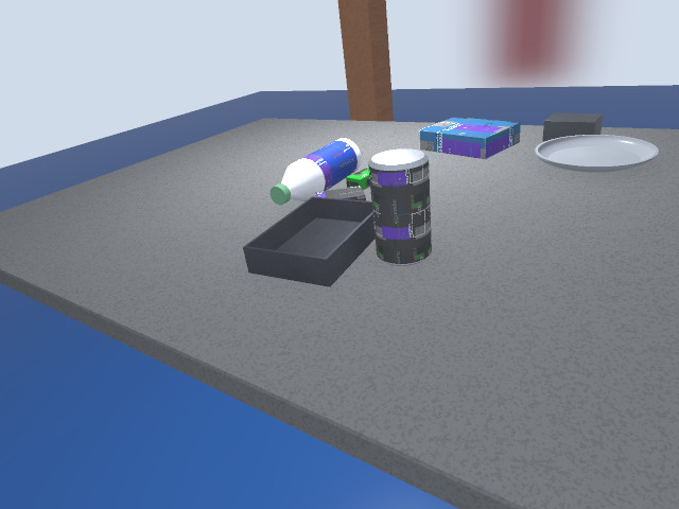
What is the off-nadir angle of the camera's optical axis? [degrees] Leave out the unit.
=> 63
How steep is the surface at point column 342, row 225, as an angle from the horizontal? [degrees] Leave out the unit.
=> 2
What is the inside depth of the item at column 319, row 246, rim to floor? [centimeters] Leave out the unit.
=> 3.2
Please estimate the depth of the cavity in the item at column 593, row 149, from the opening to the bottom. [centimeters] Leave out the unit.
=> 1.5
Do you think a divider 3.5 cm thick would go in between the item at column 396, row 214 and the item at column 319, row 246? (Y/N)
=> N.
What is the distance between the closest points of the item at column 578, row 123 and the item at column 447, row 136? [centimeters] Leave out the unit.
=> 4.1
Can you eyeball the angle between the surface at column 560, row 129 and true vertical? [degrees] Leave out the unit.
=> 0
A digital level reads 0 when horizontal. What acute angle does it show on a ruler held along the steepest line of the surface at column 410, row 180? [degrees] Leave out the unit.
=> 90
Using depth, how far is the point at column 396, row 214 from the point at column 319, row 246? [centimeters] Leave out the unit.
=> 13.4
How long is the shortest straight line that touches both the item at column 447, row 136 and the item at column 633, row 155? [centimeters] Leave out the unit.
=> 6.9
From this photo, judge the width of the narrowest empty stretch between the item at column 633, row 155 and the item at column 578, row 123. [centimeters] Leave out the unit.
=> 0.7
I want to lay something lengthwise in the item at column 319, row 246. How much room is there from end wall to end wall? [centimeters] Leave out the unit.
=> 15.7
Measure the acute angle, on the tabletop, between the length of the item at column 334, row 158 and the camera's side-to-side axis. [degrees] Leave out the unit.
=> 58
